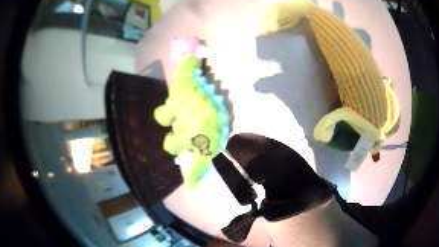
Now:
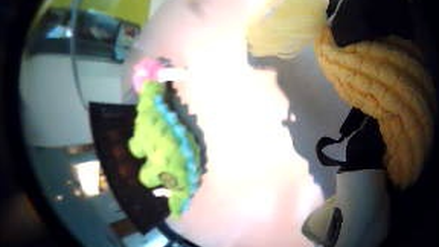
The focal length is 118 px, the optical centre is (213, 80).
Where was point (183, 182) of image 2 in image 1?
[215, 145]
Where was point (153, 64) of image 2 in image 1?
[194, 41]
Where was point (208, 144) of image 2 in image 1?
[235, 115]
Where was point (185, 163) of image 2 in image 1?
[220, 128]
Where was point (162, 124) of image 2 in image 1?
[201, 92]
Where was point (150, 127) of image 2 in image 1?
[190, 94]
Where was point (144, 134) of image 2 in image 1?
[180, 102]
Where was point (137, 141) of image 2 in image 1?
[168, 108]
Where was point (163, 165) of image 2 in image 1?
[201, 128]
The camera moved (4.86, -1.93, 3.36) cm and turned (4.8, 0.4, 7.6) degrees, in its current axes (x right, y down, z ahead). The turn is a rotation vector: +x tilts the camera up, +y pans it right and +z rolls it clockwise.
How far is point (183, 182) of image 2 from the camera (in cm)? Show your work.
In image 1: (215, 145)
Lens distortion: too large to triangulate
Estimated depth ≈ 10.3 cm
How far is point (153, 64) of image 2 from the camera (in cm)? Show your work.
In image 1: (194, 41)
Lens distortion: too large to triangulate
Estimated depth ≈ 15.9 cm
